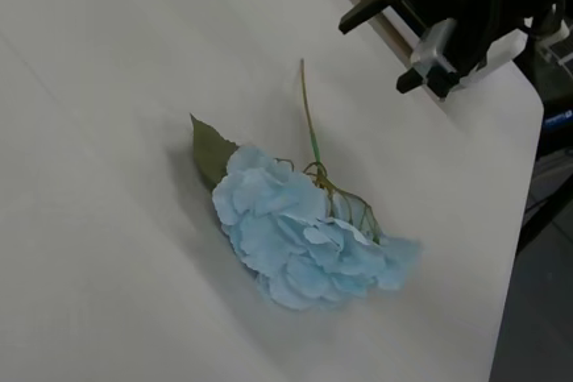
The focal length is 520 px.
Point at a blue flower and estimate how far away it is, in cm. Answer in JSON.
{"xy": [293, 244], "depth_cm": 36.8}
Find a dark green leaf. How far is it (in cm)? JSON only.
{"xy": [211, 153], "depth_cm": 40.7}
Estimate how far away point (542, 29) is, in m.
0.389
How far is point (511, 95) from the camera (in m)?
0.916
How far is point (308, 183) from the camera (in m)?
0.364
